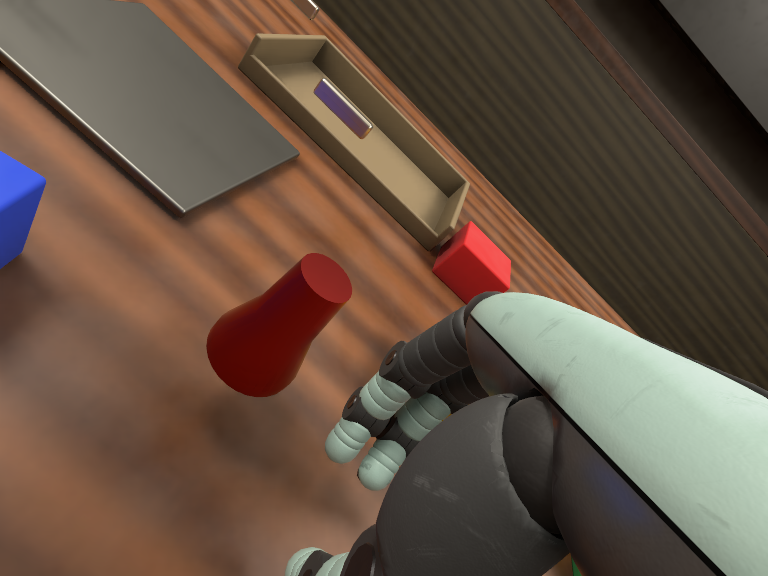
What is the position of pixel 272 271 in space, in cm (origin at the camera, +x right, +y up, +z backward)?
(-6.3, 0.9, -24.9)

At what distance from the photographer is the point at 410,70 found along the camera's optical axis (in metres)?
1.725

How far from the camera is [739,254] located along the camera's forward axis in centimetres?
173.0

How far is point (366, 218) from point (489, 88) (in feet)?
5.100

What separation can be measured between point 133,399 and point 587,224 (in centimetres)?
193.5

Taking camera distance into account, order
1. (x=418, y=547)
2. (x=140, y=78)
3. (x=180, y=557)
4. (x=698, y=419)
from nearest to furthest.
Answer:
(x=698, y=419), (x=418, y=547), (x=180, y=557), (x=140, y=78)

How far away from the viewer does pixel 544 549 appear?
6.9 centimetres

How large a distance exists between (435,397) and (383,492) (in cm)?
7.0

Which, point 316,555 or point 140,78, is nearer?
point 316,555

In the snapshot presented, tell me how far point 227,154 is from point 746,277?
2149 millimetres

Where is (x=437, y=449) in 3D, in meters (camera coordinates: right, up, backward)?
(0.010, -0.029, -0.079)

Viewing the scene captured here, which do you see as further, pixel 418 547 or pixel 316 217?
pixel 316 217

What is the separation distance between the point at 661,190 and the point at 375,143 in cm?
165.0

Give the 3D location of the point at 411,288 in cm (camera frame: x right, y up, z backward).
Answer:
(2.1, 0.0, -34.3)

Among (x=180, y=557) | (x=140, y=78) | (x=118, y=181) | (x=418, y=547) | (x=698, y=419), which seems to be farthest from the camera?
(x=140, y=78)

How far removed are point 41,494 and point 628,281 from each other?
211.0 centimetres

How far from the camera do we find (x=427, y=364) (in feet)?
0.473

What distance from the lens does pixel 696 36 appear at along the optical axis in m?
1.340

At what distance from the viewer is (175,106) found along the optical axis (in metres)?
0.267

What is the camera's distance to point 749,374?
1.949m

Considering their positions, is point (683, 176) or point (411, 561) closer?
point (411, 561)

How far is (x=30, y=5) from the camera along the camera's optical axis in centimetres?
23.5

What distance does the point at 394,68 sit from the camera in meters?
1.737
